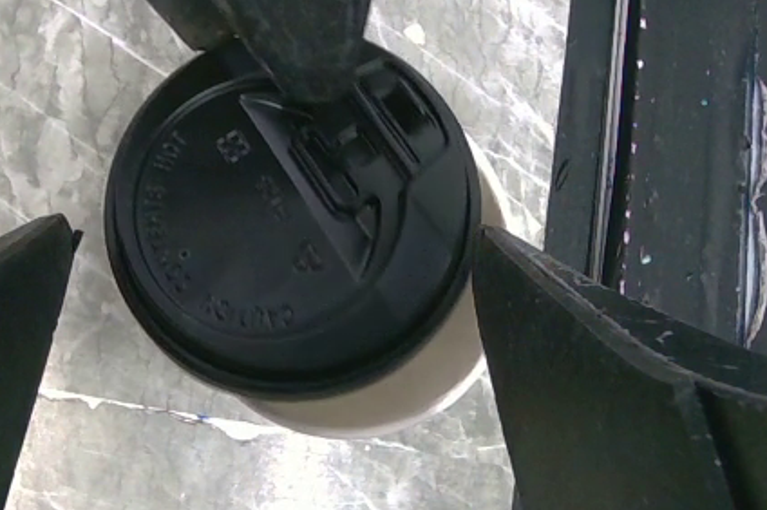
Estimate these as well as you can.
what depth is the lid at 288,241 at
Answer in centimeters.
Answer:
15.2
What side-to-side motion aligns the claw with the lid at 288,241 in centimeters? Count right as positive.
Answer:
0.4
